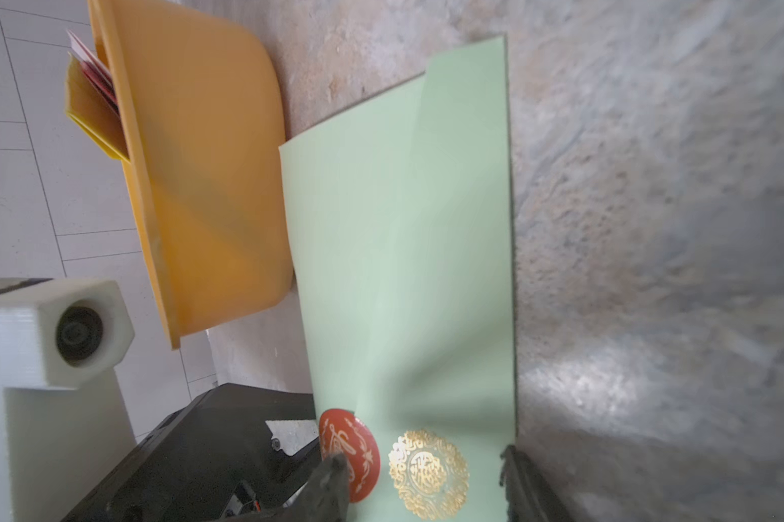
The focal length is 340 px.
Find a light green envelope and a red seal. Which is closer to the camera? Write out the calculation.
Light green envelope: at (395, 176), depth ≈ 10.8 cm
Red seal: at (344, 435), depth ≈ 14.2 cm
Comparison: 10.8 < 14.2
Closer: light green envelope
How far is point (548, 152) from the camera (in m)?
0.073
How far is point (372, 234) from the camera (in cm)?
12.0
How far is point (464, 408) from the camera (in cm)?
10.4
